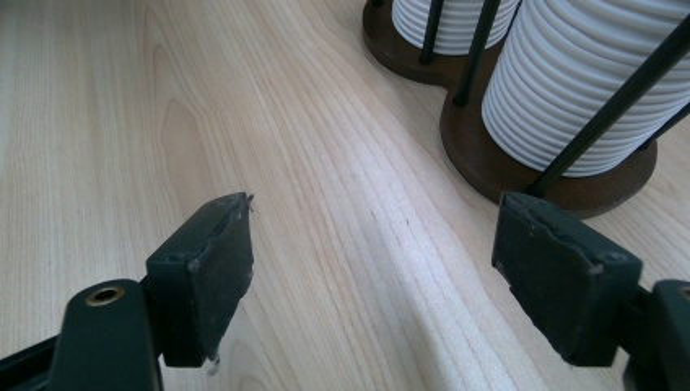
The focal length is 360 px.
**Find the holder. Give the pixel, then the depth in mm. If it isn't there, say missing.**
(489, 160), 180 millimeters

**Next: pixel (358, 320) or pixel (283, 96), which is closer to the camera?**
pixel (358, 320)

